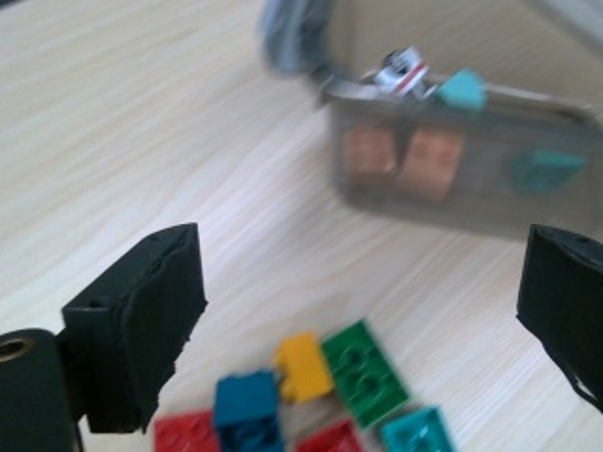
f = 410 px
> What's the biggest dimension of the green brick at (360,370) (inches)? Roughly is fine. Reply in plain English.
Roughly 2 inches.
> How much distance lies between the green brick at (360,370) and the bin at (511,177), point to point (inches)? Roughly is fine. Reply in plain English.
~5 inches
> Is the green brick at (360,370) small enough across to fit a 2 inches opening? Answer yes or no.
yes
